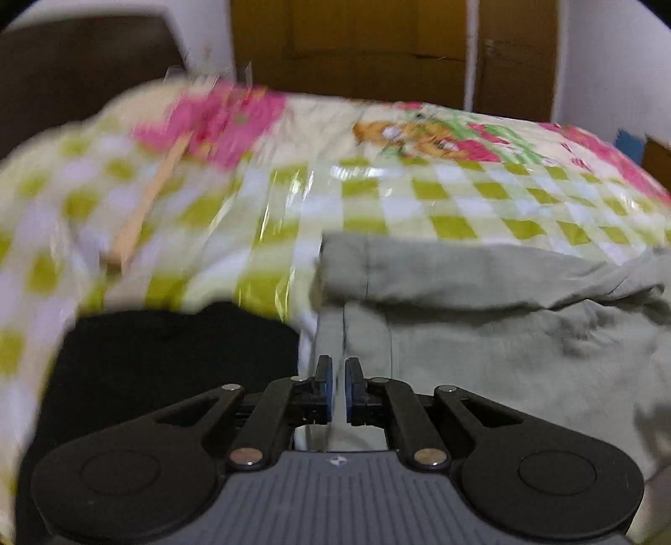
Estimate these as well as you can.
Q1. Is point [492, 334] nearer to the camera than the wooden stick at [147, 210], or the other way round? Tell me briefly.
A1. That would be point [492, 334].

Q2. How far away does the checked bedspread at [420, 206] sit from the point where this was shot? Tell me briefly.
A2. The checked bedspread at [420, 206] sits about 41.4 cm away.

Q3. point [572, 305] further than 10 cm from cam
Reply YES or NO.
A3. YES.

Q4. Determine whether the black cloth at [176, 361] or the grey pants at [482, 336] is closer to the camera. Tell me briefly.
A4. The black cloth is nearer the lens.

